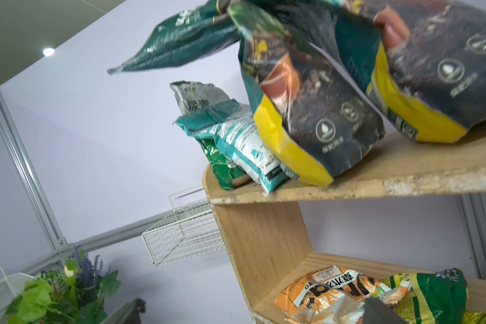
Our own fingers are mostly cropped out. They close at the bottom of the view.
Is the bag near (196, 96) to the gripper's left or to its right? left
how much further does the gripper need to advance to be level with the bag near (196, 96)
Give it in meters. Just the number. 0.372
